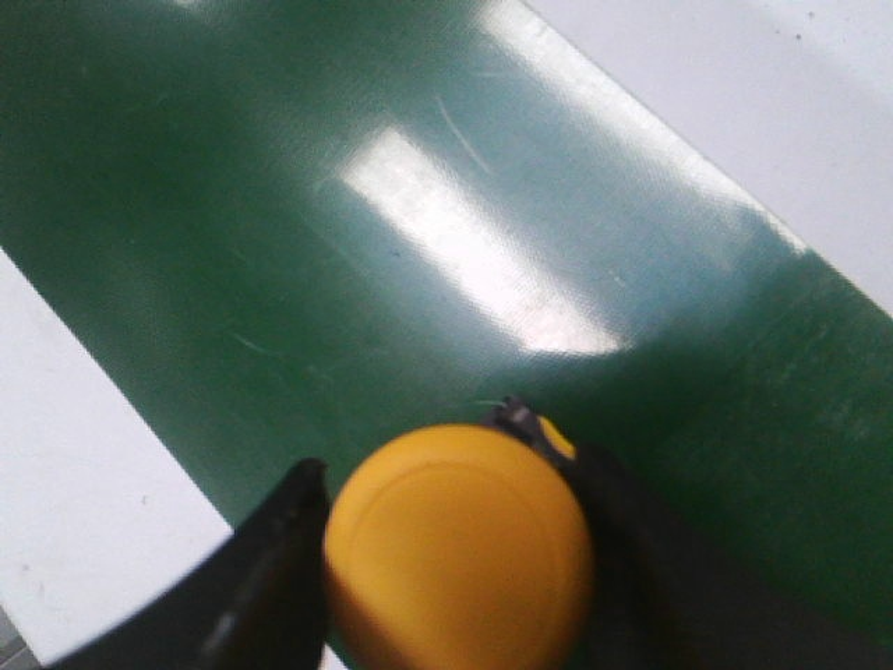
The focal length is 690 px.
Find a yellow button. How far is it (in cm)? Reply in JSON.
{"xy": [456, 546], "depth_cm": 9.3}
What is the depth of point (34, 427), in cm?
27.7
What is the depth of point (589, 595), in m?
0.094
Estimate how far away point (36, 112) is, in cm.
20.6
